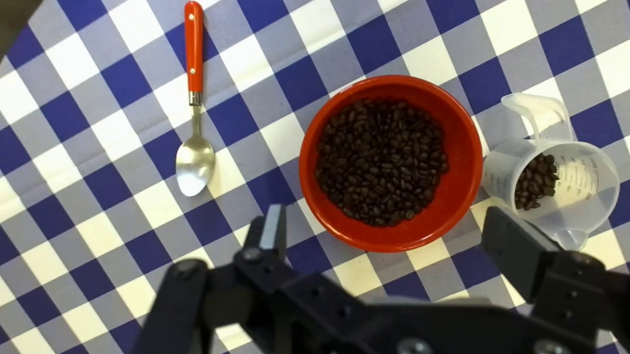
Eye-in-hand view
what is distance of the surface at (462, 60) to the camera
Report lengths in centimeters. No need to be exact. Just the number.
36

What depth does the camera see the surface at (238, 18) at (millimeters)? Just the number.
371

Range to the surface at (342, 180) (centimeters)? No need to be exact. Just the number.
37

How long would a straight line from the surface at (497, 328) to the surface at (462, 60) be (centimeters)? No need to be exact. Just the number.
33

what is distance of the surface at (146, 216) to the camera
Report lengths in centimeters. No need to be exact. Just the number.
43

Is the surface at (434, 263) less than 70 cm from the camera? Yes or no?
yes

